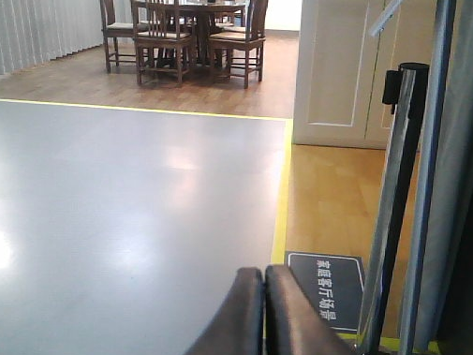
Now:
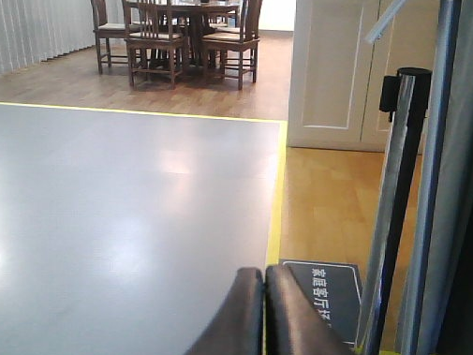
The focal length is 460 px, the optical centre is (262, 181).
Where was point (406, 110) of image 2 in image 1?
[408, 104]
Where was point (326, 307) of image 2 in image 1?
[330, 296]
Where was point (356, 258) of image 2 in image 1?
[359, 250]
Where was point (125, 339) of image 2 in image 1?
[136, 325]
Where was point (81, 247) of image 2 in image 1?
[92, 239]
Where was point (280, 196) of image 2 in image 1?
[285, 191]
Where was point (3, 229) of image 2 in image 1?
[16, 221]
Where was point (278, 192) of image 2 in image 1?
[284, 187]
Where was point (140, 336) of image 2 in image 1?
[151, 323]
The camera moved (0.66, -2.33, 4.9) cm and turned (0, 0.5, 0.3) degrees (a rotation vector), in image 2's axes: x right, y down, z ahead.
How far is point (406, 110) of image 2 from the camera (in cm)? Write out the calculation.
In image 1: (408, 104)
Lens distortion: small
Without the rotation = (408, 104) rotated by (0, -0.5, -0.3) degrees = (403, 103)
Disparity in y = 103 - 110 = -7 px, too small to triangulate
Depth by eye ≈ 85.6 cm
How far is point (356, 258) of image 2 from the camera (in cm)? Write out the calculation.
In image 1: (359, 250)
Lens distortion: small
Without the rotation = (359, 250) rotated by (0, -0.5, -0.3) degrees = (355, 249)
Disparity in y = 249 - 258 = -9 px, too small to triangulate
Depth by eye ≈ 178.7 cm
